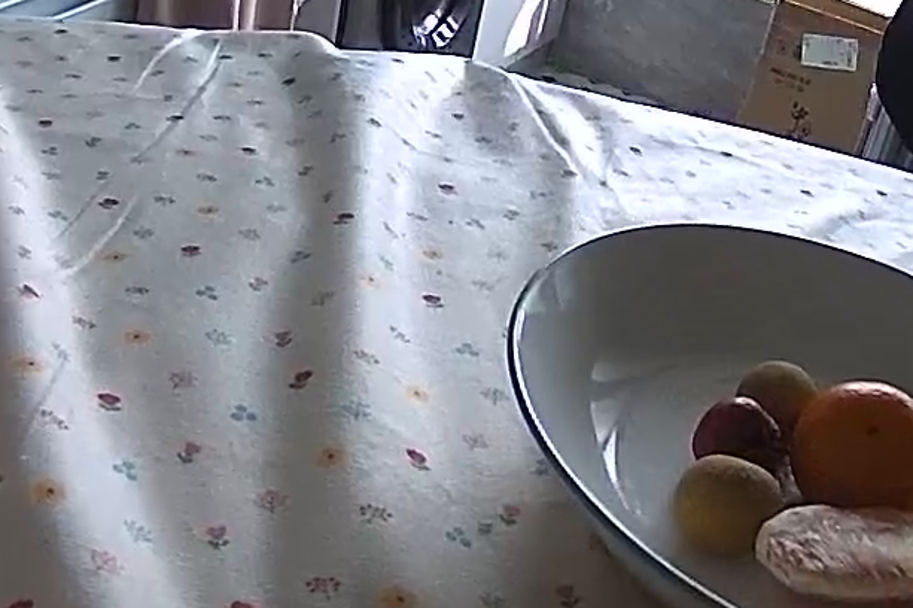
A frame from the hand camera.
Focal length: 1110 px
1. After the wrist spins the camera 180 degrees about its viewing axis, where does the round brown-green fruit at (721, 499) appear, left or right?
left
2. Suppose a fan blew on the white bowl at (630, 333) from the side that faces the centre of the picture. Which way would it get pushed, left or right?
right
